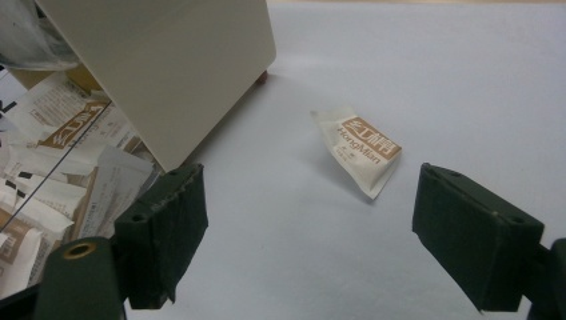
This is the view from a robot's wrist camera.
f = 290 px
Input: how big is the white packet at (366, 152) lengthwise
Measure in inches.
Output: 2.4 inches
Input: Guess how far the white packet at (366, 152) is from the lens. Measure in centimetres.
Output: 19.1 centimetres
